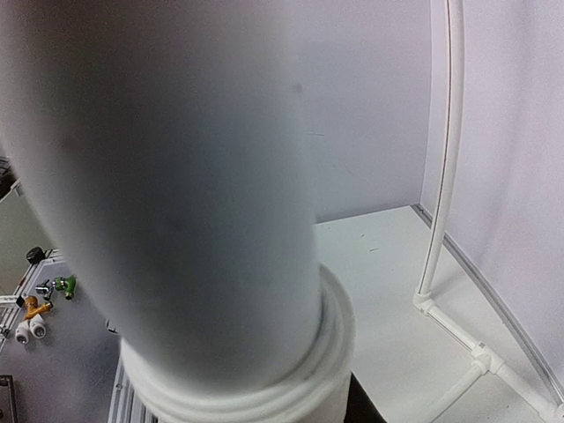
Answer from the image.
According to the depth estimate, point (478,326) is 0.49 meters from the camera.
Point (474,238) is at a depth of 0.65 meters.
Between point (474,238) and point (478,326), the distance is 0.24 meters.
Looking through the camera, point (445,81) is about 0.66 meters away.
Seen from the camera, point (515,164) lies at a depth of 0.47 meters.
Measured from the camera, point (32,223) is 0.98 meters away.
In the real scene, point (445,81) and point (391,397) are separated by 0.73 meters, point to point.
